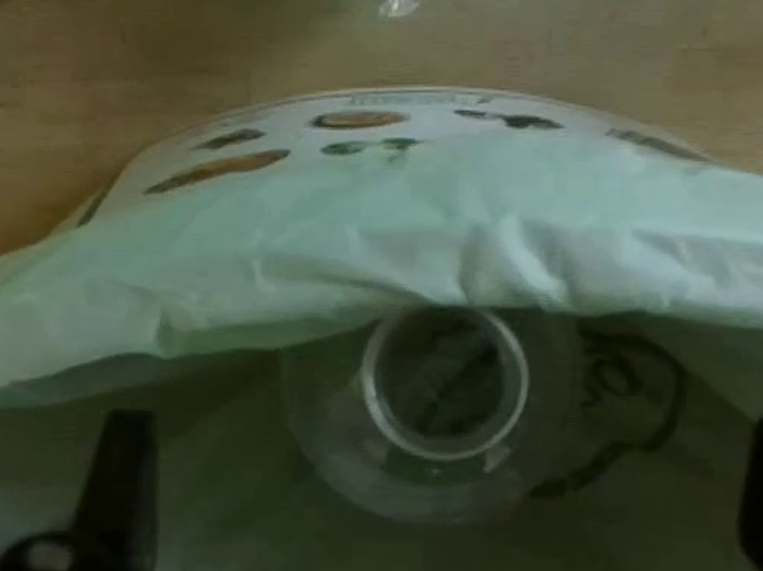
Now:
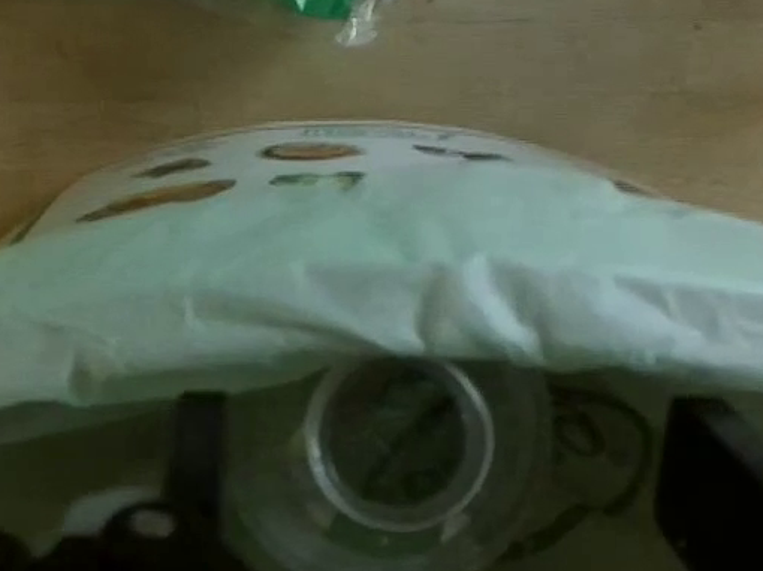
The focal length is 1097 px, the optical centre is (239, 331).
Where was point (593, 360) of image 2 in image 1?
[616, 306]
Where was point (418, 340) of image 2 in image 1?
[460, 292]
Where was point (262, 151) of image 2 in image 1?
[312, 121]
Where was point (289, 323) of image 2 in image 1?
[346, 280]
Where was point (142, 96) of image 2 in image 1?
[197, 70]
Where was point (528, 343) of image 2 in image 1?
[557, 292]
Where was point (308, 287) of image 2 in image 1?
[362, 248]
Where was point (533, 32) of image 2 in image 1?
out of view
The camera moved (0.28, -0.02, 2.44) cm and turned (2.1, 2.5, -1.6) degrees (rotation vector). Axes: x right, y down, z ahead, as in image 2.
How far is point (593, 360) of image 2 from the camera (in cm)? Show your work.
In image 1: (616, 306)
Lens distortion: small
Corrected for the turn = (616, 306) rotated by (-2.1, -2.5, 1.6) degrees = (563, 356)
Shift in x = 563 − 593 = -30 px
Pixels from centre = 563 − 239 = 324 px
Depth = (focal length × move right − pixels from centre × move ahead) ÷ shift = (1097 × 0.28 − 324 × 2.44) ÷ (-30) = (307.16 − 790.56) ÷ (-30) = -483.4 ÷ (-30) = 16.1 cm
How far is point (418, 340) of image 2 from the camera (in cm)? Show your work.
In image 1: (460, 292)
Lens distortion: small
Corrected for the turn = (460, 292) rotated by (-2.1, -2.5, 1.6) degrees = (411, 338)
Shift in x = 411 − 418 = -7 px, too small to triangulate
Depth ≈ 15.7 cm
